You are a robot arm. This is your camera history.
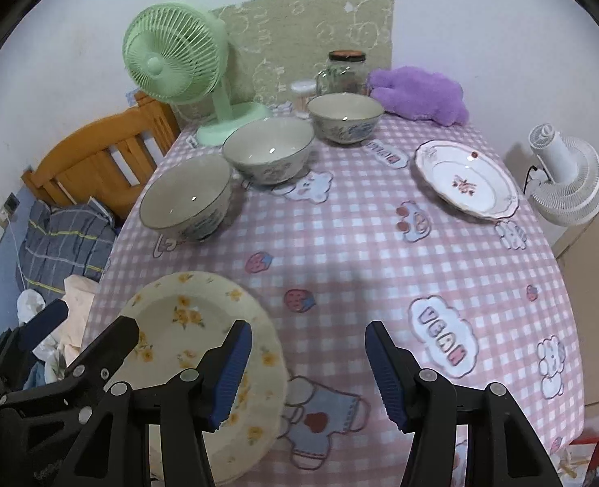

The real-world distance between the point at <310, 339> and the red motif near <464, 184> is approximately 32.5 cm.
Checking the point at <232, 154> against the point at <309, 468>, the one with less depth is the point at <309, 468>.
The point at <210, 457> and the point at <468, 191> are 44.7 cm apart.
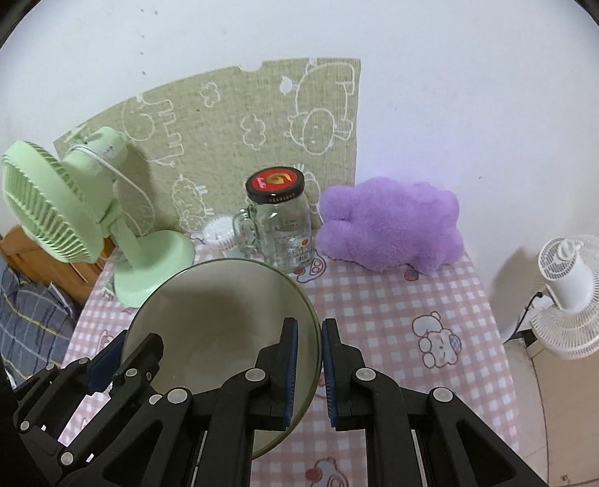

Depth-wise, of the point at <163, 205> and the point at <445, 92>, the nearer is the point at <445, 92>.
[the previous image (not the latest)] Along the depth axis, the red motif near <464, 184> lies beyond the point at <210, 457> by 19.1 cm.
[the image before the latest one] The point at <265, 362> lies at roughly 17.9 cm from the camera.
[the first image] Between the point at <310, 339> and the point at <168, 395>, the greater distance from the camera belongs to the point at <310, 339>.
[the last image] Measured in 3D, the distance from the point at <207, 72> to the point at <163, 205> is 26.0 cm.
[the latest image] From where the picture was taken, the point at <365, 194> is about 34.4 cm away.
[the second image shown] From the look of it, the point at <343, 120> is 31.6 cm from the camera.
